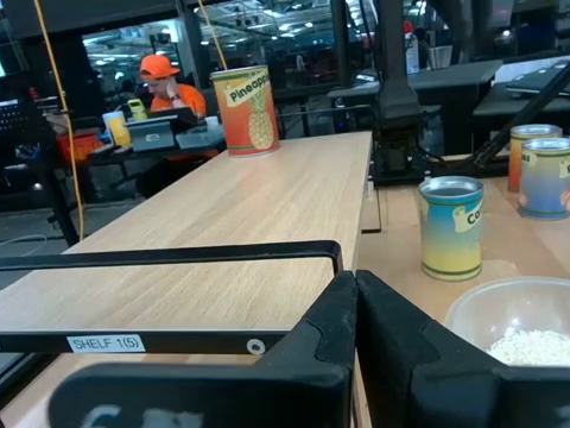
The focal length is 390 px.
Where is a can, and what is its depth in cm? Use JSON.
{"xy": [453, 192], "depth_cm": 39.9}
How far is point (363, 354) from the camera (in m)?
0.087
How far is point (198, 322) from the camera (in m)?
0.158
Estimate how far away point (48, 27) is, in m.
3.081
